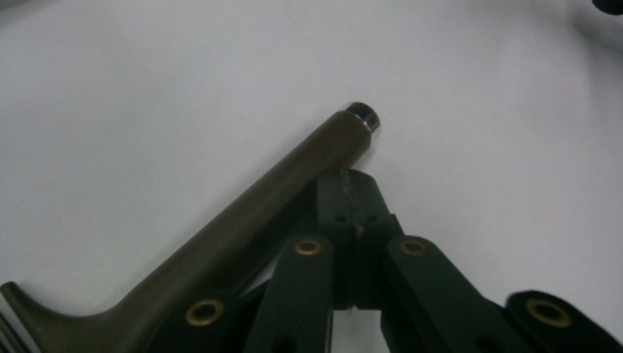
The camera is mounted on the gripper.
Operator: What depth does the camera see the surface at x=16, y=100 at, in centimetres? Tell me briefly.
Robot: Depth: 10.7 cm.
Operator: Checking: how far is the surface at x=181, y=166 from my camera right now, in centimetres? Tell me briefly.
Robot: About 10.9 cm.
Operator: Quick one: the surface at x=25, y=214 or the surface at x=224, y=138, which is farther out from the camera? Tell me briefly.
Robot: The surface at x=224, y=138, by depth.
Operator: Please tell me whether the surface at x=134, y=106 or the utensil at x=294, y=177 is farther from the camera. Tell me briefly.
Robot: It would be the surface at x=134, y=106.
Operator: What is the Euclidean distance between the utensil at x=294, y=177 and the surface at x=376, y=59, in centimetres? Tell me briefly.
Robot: Straight line: 10.8 cm.
